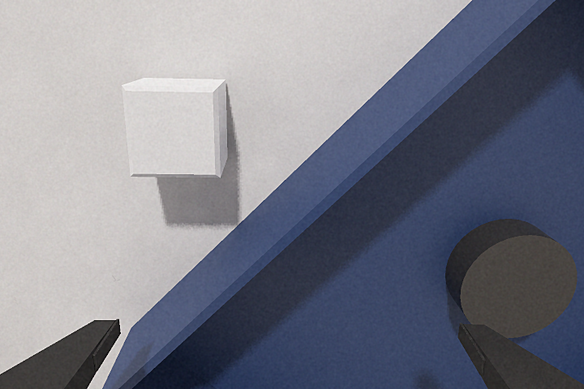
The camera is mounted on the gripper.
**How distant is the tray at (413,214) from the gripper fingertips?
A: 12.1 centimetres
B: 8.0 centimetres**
B

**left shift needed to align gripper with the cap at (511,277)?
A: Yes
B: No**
B

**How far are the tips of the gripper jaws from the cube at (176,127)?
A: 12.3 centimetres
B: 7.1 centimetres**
B

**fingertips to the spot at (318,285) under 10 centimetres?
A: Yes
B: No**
A

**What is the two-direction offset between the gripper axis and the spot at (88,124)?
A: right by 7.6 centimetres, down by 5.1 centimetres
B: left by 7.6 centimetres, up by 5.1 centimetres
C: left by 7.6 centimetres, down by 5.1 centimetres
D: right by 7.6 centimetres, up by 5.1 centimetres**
B

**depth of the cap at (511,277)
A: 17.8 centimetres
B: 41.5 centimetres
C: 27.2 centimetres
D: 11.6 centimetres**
A

